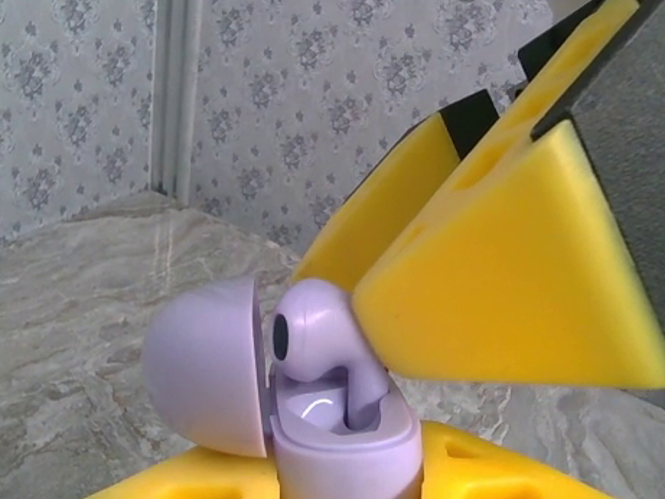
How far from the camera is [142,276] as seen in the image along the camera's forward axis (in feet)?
1.950

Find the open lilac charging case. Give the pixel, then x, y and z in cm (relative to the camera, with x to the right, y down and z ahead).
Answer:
[346, 478], at (0.2, 2.8, 7.0)

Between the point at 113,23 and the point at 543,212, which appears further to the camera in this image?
the point at 113,23

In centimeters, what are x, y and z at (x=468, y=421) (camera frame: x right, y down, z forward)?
(11.9, 15.1, 49.6)

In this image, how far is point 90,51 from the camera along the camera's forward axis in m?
0.644

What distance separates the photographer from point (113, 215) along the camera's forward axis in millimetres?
696

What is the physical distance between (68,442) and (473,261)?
0.411m

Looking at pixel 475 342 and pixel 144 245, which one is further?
pixel 144 245

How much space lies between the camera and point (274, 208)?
2.600ft

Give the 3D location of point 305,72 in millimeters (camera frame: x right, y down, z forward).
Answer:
(-34, -219, 701)

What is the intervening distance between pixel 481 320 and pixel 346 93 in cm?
64.9

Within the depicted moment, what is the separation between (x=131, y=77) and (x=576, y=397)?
2.091 ft

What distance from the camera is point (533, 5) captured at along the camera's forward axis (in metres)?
0.567

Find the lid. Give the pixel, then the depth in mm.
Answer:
(209, 361), 68 mm

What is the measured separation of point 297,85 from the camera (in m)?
0.711

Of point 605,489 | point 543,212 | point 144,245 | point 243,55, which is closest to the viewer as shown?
point 543,212

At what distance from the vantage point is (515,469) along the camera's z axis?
7.6cm

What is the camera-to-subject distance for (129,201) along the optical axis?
740mm

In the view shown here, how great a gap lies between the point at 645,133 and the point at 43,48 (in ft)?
2.156
